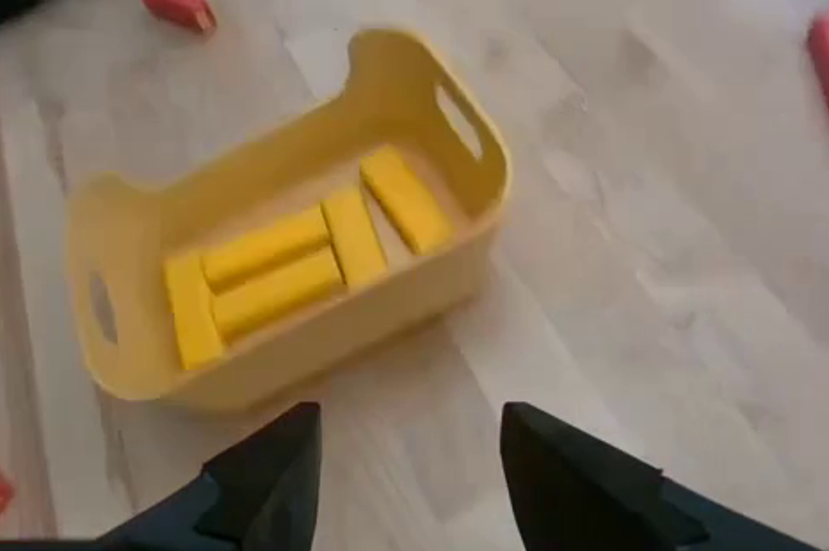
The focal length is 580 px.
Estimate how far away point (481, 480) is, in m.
0.26
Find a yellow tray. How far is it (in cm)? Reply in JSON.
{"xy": [136, 224], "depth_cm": 32.0}
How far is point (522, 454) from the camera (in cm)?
9.5
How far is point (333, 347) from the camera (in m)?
0.27
